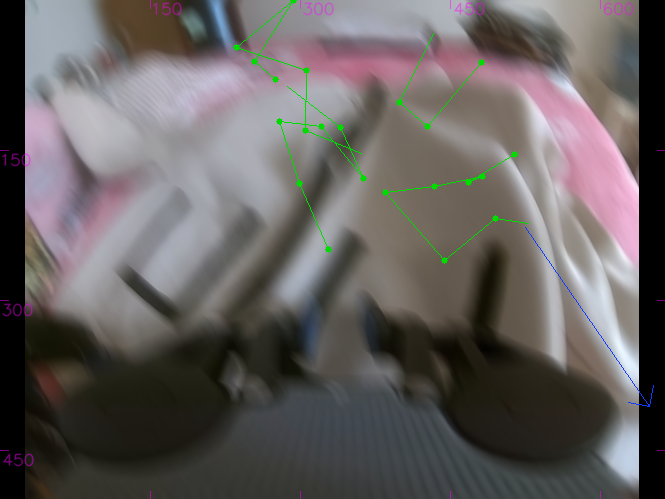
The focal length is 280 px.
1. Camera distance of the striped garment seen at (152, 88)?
About 45 cm.
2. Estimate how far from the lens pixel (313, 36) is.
About 145 cm.
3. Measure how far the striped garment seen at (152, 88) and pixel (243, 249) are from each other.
About 49 cm.
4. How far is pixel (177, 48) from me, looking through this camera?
About 173 cm.
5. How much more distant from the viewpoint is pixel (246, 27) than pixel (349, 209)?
About 132 cm.
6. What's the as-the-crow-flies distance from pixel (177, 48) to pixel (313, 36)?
About 124 cm.
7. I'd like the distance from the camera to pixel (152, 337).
About 18 cm.
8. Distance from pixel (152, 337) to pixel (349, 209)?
About 19 cm.
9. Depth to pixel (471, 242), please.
About 16 cm.
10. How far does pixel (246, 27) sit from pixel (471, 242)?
About 215 cm.
